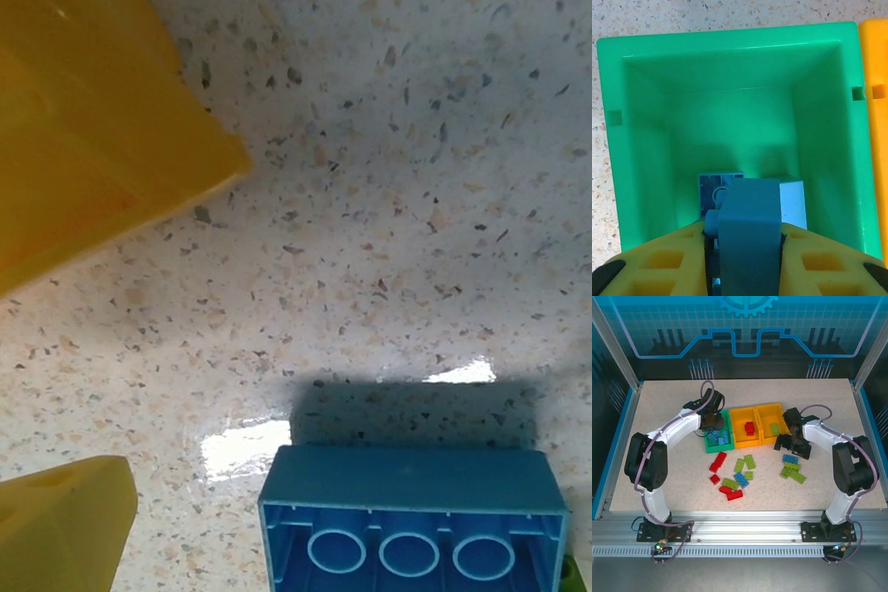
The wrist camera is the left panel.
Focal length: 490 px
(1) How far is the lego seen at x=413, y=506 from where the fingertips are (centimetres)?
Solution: 1.5 cm
